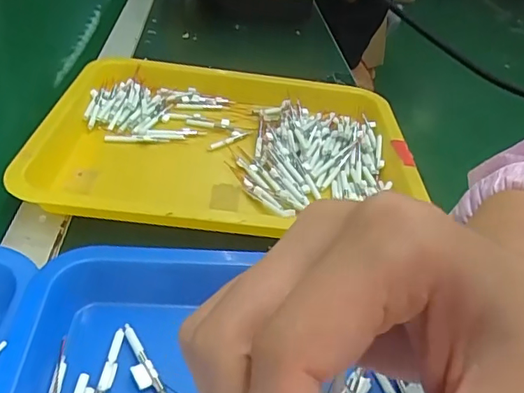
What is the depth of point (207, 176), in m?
0.471
